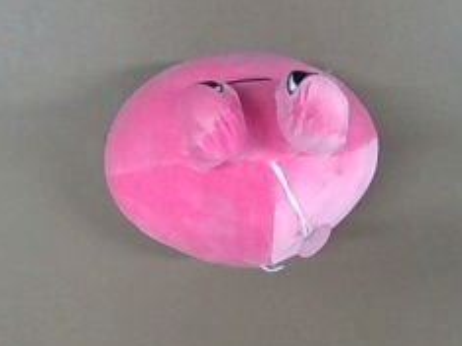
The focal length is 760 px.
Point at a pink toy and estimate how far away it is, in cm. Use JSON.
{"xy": [240, 158], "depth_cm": 46.3}
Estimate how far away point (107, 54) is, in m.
0.601
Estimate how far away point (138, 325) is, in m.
0.621
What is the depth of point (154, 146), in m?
0.486
